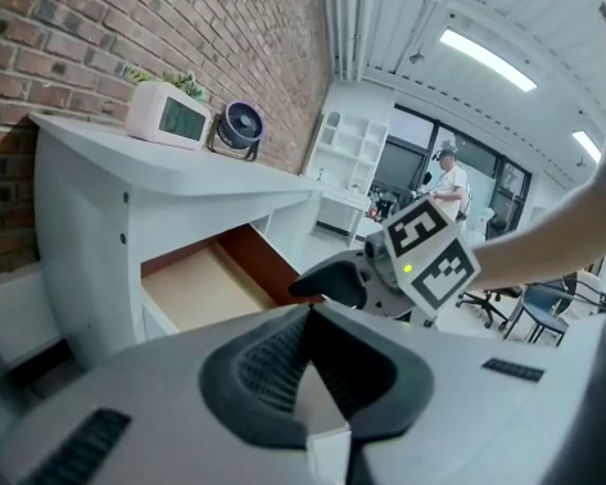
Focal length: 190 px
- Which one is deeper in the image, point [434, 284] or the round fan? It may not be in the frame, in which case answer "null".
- the round fan
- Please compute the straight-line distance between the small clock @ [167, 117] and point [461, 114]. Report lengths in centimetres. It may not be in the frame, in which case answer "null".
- about 394 cm
